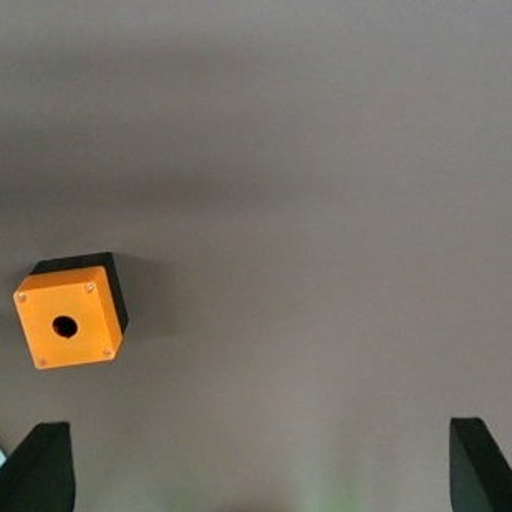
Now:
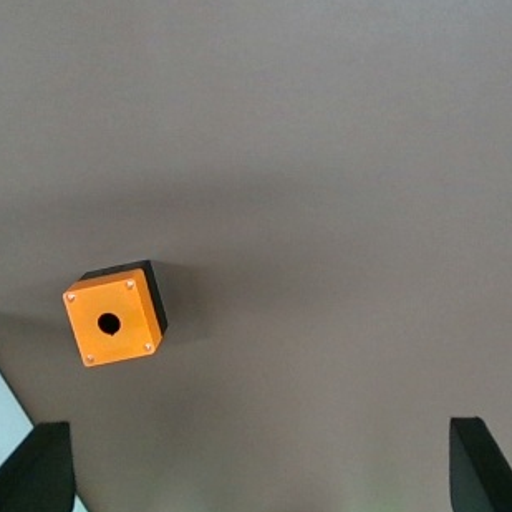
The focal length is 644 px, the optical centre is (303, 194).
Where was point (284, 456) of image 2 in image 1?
[243, 452]
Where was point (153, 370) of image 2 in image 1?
[110, 368]
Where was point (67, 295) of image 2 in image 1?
[17, 294]
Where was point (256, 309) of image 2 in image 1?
[224, 308]
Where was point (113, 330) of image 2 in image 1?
[69, 333]
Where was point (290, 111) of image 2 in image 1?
[277, 103]
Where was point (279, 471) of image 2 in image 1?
[237, 466]
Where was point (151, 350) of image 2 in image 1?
[111, 355]
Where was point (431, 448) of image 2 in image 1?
[393, 449]
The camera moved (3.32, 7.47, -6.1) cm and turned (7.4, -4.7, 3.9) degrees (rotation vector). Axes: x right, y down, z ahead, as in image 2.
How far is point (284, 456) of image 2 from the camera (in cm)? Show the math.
In image 1: (243, 452)
Lens distortion: small
With the camera's turn undone = (243, 452) rotated by (-7.4, 4.7, -3.9) degrees = (316, 555)
Shift in y = 555 − 456 = 99 px
Pixels from centre = 555 − 194 = 361 px
Depth = (focal length × move down − pixels from centre × move ahead) / shift = (644 × 7.47 − 361 × (-6.1)) / 99 = (4810.68 − (-2202.1)) / 99 = 7012.78 / 99 = 70.8 cm
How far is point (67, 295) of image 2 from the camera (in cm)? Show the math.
In image 1: (17, 294)
Lens distortion: small
With the camera's turn undone = (17, 294) rotated by (-7.4, 4.7, -3.9) degrees = (81, 394)
Shift in y = 394 − 295 = 99 px
Pixels from centre = 394 − 194 = 200 px
Depth = (focal length × move down − pixels from centre × move ahead) / shift = (644 × 7.47 − 200 × (-6.1)) / 99 = (4810.68 − (-1220)) / 99 = 6030.68 / 99 = 60.9 cm
